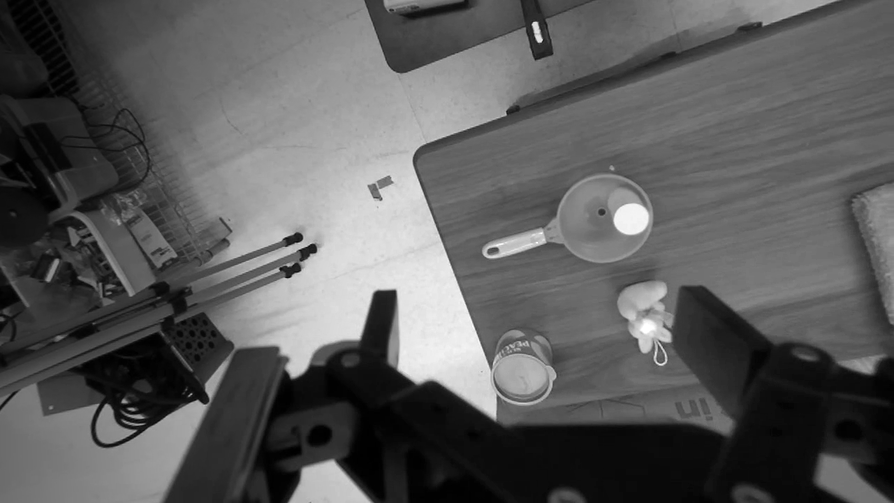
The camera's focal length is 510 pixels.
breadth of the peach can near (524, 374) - 0.067 m
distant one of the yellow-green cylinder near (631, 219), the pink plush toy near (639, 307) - the pink plush toy
